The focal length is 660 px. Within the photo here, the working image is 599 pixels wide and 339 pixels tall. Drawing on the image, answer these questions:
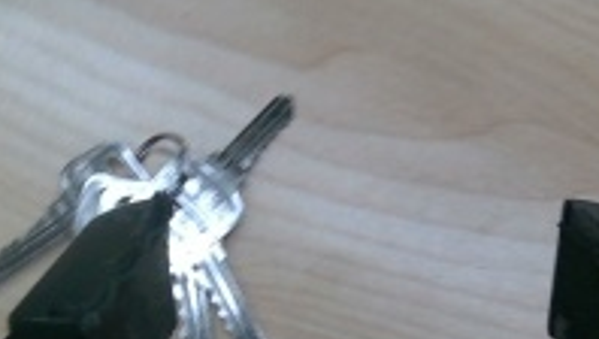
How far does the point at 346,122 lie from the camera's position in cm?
18.9

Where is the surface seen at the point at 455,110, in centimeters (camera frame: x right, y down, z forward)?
(4.5, -1.7, 19.2)

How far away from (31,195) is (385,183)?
0.315 feet

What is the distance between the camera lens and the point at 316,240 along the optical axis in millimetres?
179

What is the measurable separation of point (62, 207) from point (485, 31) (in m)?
0.13

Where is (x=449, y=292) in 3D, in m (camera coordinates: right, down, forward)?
(0.041, 0.034, 0.178)

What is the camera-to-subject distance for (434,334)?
175 mm

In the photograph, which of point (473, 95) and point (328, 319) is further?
point (473, 95)

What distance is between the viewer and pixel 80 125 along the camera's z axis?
0.18 m

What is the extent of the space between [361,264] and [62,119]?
91 millimetres

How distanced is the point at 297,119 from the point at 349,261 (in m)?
0.04

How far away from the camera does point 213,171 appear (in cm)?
18.0

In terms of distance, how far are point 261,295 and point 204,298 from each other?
1.5cm

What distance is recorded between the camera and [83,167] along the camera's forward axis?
17.9 cm

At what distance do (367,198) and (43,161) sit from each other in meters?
0.09

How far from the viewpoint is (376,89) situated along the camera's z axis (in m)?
0.19

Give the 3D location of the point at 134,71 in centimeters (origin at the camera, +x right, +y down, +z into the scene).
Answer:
(-4.6, -2.7, 18.8)

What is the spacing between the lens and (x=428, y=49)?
0.20 meters

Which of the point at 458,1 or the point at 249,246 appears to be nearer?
the point at 249,246

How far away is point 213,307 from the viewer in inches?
6.76

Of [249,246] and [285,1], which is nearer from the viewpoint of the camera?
[249,246]
